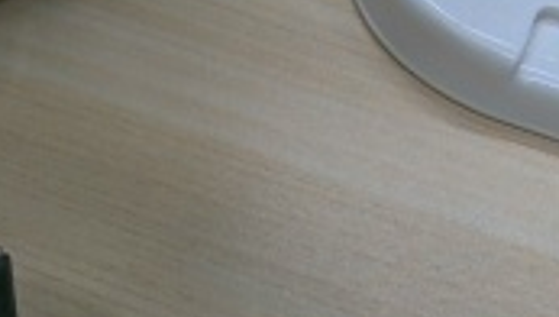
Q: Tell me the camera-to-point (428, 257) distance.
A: 0.110 meters
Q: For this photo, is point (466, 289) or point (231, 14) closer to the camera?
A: point (466, 289)
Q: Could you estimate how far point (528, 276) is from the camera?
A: 0.108 meters
